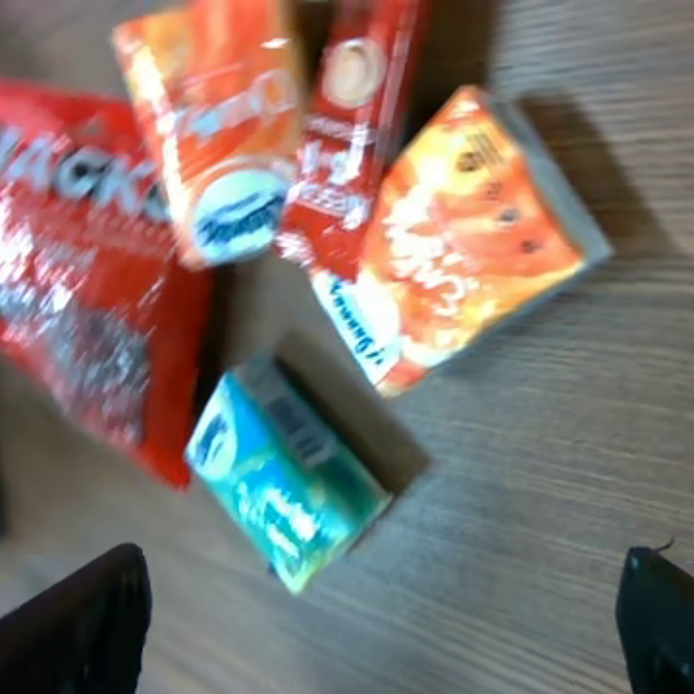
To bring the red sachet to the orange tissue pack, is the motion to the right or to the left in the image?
right

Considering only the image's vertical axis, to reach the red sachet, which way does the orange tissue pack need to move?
up

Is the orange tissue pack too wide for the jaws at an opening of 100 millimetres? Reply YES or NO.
NO

